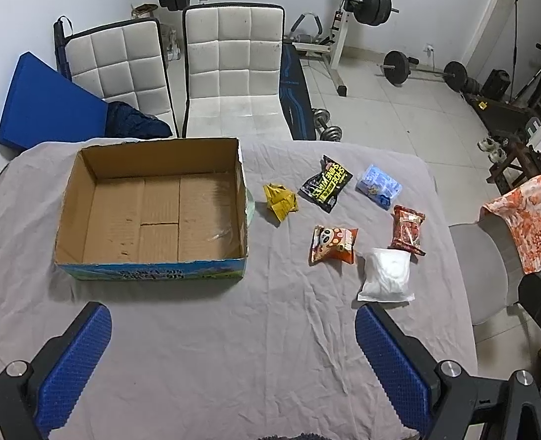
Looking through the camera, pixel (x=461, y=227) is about 108.8 cm away.
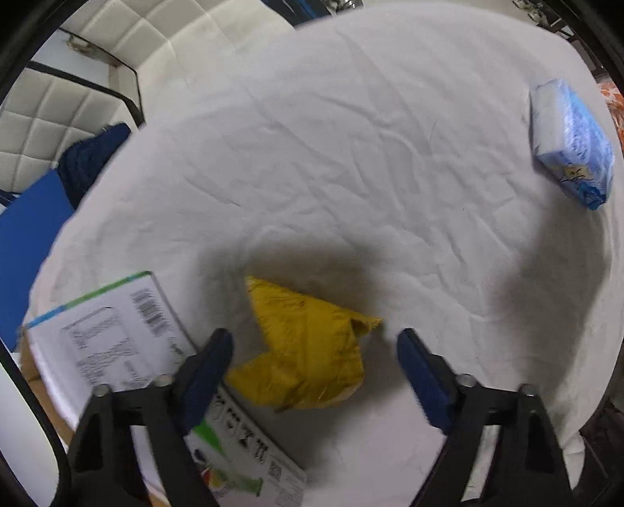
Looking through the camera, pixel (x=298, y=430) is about 15.8 cm away.
